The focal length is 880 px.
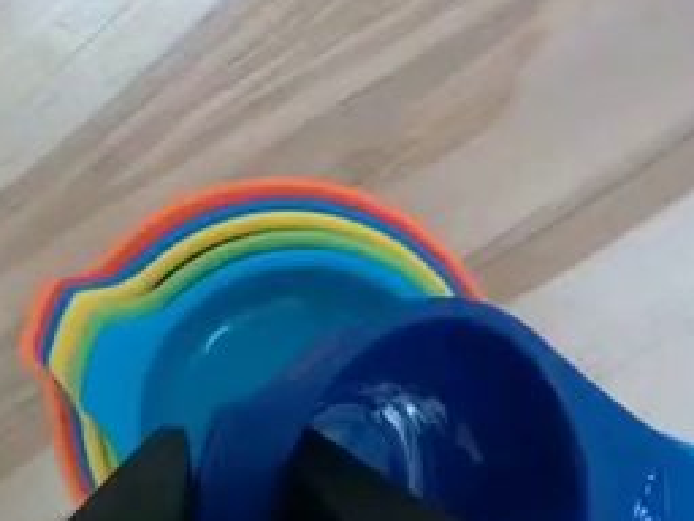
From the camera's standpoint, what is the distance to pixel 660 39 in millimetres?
221

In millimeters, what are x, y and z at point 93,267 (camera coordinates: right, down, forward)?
(-63, 1, 211)

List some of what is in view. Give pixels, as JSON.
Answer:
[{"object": "dark blue cup", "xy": [508, 481]}]

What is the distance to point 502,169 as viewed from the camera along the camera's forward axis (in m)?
0.220

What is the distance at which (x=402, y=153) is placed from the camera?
0.218 metres

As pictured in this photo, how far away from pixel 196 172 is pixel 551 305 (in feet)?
0.296

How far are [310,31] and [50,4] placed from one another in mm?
63

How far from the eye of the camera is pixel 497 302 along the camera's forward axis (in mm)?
222

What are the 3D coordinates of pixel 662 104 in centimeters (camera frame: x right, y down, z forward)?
(6.9, -3.5, 22.2)

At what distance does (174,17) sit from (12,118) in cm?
4.7

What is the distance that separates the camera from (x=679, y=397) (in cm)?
22.8

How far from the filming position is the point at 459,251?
0.220 meters

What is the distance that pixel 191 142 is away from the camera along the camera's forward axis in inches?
8.36

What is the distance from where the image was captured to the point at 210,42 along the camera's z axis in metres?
0.211

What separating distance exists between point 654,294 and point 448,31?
78 mm
